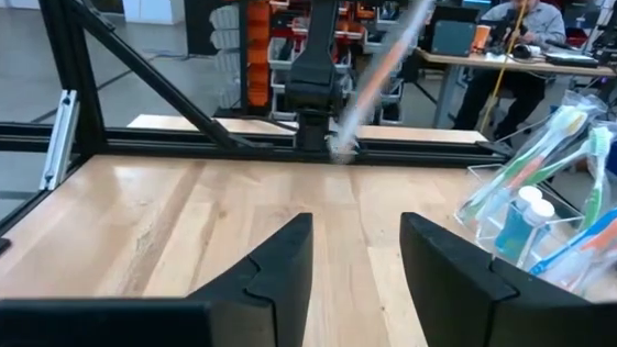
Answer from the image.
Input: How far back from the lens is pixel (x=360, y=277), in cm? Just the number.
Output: 38.5
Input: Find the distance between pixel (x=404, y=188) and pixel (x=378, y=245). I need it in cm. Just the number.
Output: 15.0
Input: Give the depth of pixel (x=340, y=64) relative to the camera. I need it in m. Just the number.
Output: 2.153
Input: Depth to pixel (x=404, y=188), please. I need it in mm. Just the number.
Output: 551
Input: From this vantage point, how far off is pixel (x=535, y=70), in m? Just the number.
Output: 1.996
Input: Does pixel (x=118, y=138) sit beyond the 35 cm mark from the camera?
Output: yes
